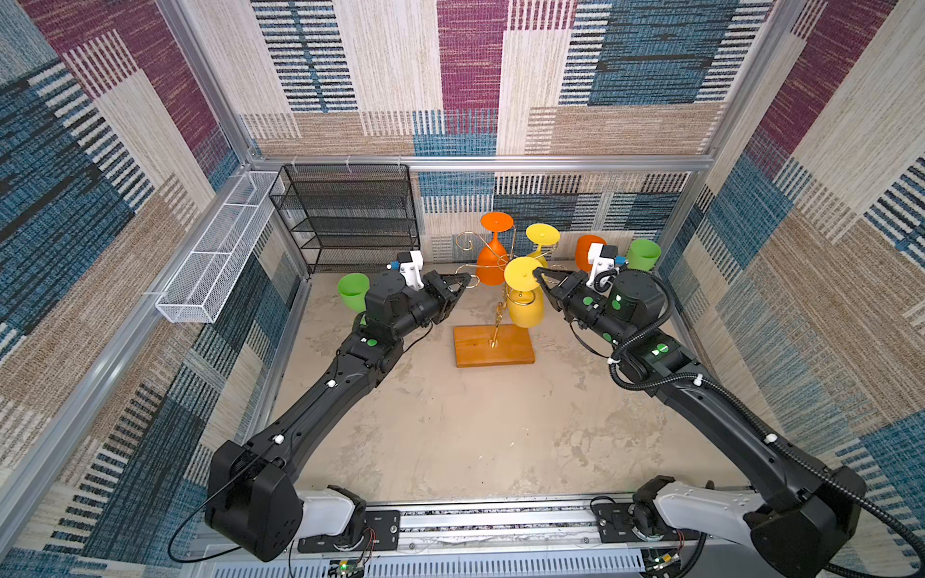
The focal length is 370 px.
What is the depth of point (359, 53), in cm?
77.8
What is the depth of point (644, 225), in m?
1.18
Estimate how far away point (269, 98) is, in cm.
84.6
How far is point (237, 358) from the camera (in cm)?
89.9
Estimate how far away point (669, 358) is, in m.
0.52
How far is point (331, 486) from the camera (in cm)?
66.5
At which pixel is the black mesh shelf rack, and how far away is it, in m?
(337, 213), 1.115 m
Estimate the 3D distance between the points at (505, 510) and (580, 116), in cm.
93.9
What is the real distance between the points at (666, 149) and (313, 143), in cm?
93.0
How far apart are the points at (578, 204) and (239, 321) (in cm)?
100.0
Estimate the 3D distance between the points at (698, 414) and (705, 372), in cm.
5.7
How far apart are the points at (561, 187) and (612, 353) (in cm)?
67.5
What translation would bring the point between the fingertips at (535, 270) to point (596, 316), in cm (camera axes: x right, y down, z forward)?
8.2, 8.4, -9.5
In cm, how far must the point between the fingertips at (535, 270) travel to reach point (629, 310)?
21.2
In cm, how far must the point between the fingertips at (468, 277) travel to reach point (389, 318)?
21.6
